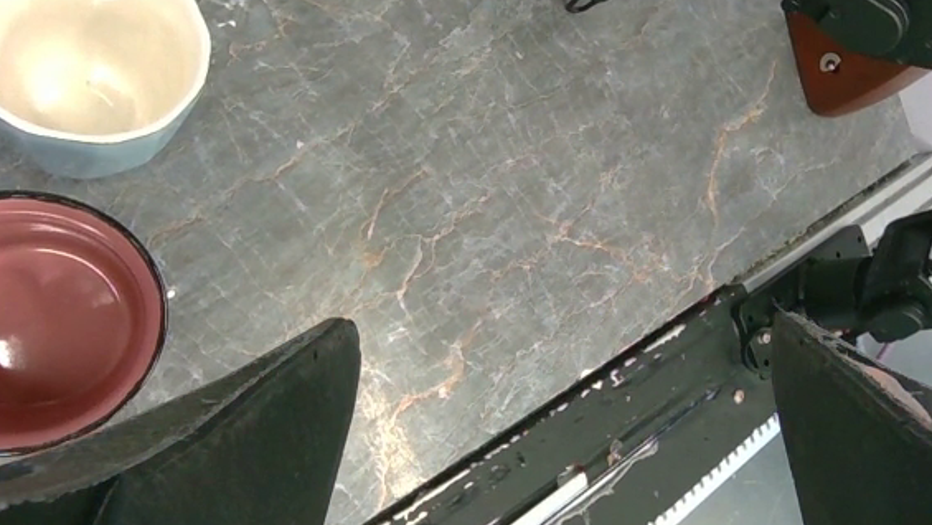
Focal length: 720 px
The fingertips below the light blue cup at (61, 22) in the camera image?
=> Yes.
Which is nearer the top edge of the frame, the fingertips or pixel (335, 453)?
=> The fingertips are closer to the top edge than pixel (335, 453).
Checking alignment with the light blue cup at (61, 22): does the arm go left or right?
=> Pretty sure it's left.
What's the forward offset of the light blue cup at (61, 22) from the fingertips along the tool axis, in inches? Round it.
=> 8 in from the fingertips.
